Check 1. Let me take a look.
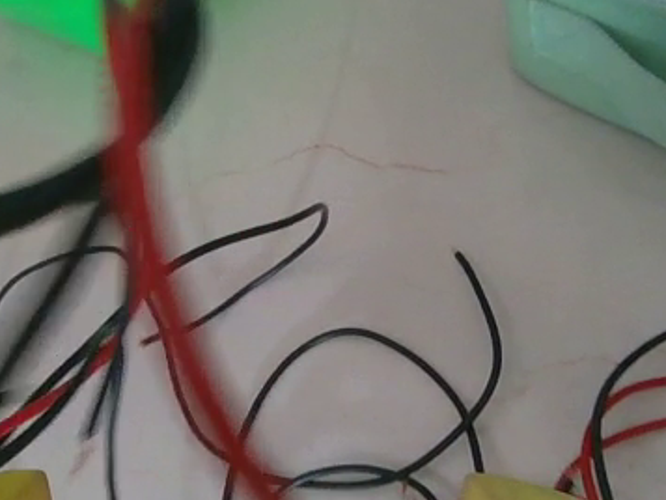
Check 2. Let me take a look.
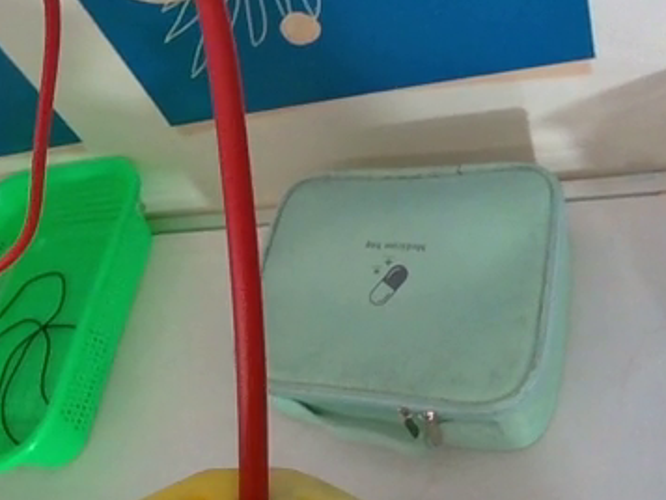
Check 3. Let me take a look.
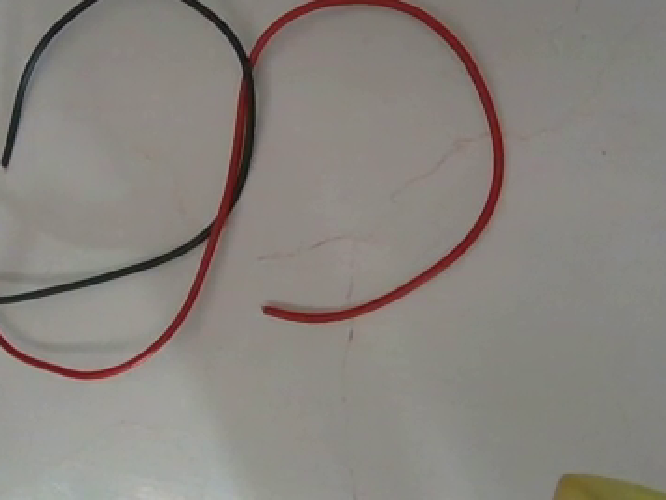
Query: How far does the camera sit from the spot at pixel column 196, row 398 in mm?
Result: 279 mm
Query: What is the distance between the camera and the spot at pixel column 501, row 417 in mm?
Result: 249 mm
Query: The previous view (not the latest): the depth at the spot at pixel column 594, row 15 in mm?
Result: 584 mm
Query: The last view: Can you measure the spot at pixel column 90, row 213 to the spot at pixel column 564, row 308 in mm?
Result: 182 mm
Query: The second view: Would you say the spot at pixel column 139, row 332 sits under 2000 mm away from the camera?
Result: yep
